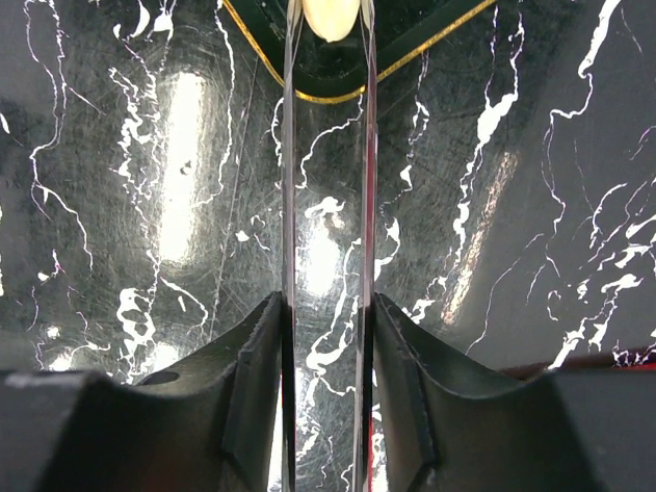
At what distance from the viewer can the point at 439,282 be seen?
25.3 cm

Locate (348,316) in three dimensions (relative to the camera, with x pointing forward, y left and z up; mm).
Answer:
(265, -14, -46)

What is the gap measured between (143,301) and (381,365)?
0.20m

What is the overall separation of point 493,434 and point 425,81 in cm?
19.7

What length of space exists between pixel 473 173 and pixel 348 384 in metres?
0.17

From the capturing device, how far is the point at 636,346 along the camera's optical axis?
0.874 ft

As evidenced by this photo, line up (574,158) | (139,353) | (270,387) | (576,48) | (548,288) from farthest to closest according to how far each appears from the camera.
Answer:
(139,353) → (548,288) → (574,158) → (576,48) → (270,387)

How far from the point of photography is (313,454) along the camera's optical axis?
1.037 feet

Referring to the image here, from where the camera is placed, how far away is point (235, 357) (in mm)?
87

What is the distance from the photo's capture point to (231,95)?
215mm

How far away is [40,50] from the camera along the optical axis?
0.21 meters

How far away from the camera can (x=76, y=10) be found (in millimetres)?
202

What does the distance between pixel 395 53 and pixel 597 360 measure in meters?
0.24

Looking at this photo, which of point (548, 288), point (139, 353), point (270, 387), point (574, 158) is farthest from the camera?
point (139, 353)

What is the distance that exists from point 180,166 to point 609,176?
0.790 ft

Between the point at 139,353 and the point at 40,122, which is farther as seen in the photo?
the point at 139,353

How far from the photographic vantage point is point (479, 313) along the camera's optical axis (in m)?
0.26

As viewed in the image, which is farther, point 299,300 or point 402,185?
point 299,300

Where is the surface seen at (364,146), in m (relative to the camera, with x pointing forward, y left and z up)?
(0.221, -0.020, 0.054)

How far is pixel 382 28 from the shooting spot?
196mm

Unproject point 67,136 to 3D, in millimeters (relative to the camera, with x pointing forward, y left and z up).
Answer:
(226, 146, 61)

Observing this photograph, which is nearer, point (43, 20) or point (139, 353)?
point (43, 20)

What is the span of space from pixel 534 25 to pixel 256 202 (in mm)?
170
